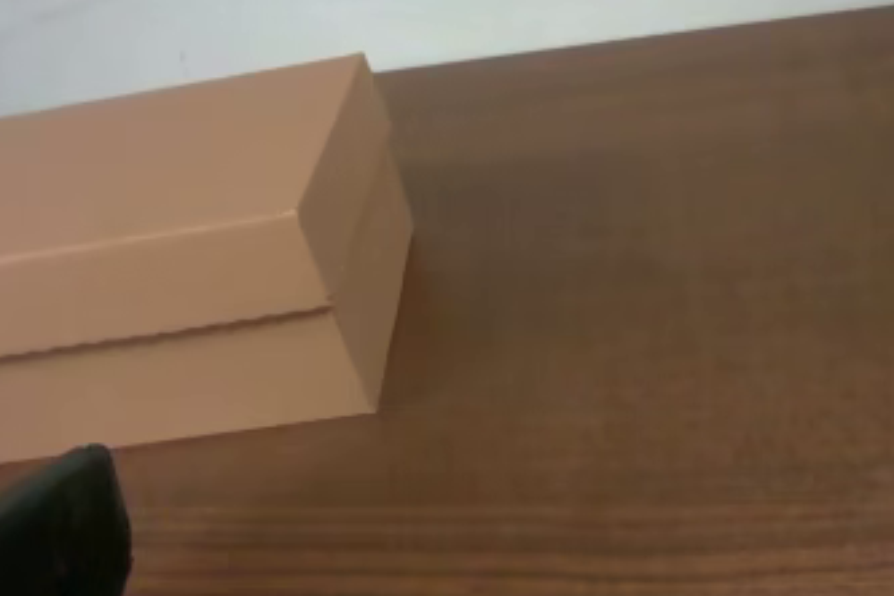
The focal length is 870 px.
1. Q: how far are the fingertips from the lid? Measure in centimeters. Format: JSON
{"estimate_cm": 26.0}
